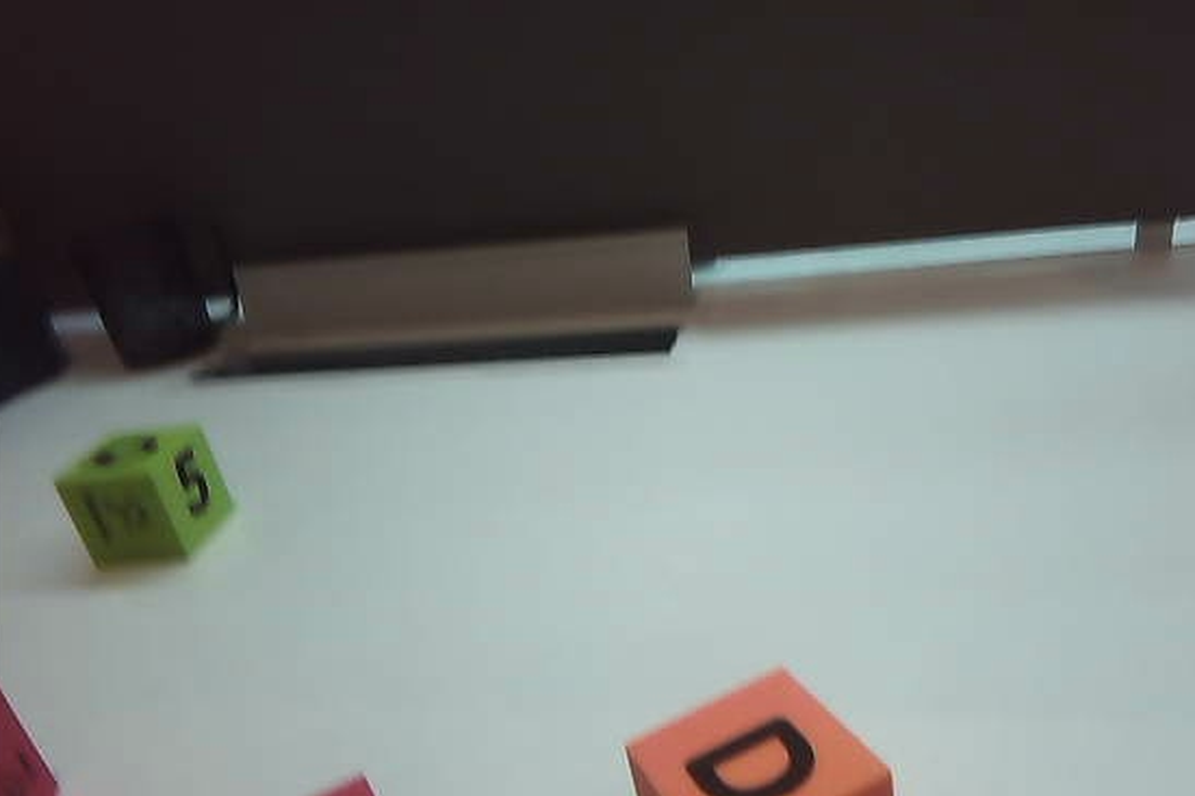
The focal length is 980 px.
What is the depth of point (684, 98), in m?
0.675
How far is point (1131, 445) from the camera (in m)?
0.470
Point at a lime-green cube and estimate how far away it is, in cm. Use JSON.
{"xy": [146, 497], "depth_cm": 47.9}
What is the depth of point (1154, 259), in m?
0.694
